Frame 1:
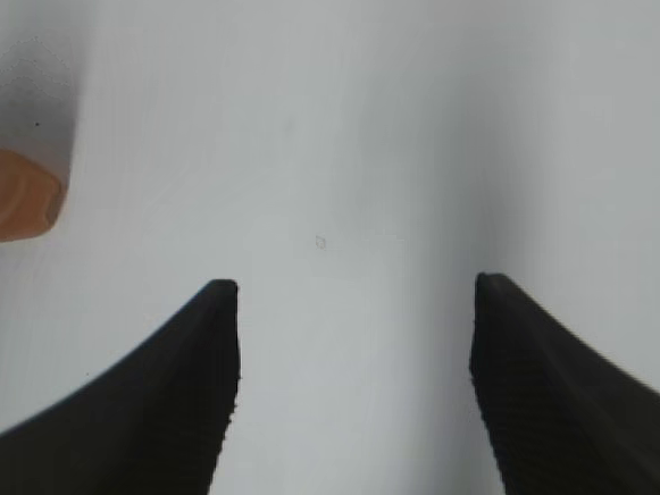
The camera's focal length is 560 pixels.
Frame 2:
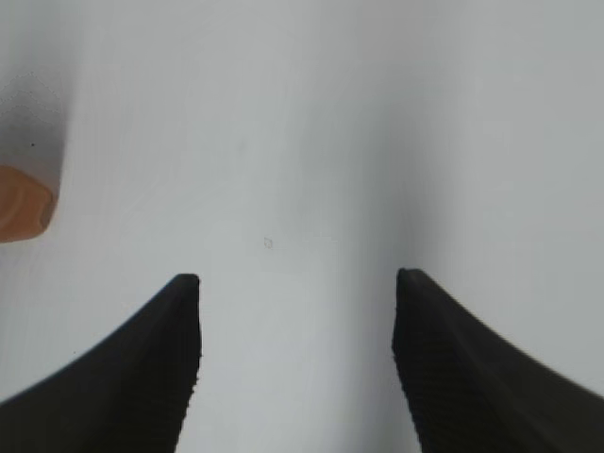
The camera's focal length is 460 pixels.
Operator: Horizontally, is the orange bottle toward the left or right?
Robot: left
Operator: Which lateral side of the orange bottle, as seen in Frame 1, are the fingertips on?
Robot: right
